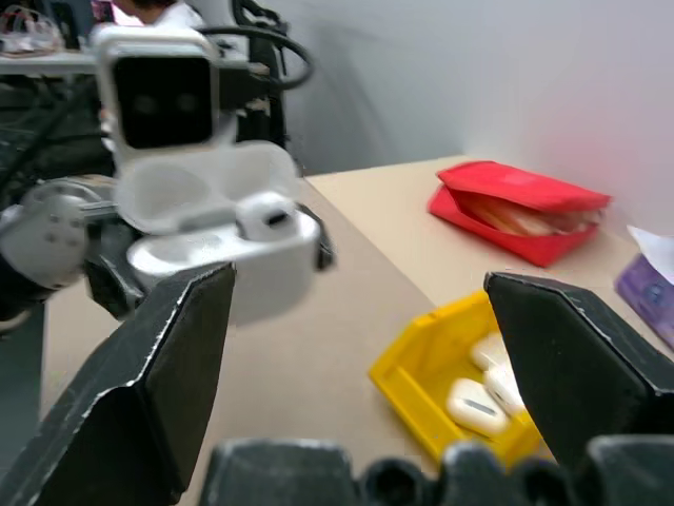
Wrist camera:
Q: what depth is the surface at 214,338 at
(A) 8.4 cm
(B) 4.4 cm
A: (A)
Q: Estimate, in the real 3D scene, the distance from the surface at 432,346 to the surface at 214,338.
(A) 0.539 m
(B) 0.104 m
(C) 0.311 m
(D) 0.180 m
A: (C)
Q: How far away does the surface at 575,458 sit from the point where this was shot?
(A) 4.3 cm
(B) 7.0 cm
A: (B)
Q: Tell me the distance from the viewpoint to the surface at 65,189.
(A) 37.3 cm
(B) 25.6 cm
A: (B)
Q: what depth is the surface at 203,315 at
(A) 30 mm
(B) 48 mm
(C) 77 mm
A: (C)
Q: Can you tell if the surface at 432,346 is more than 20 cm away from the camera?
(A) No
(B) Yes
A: (B)
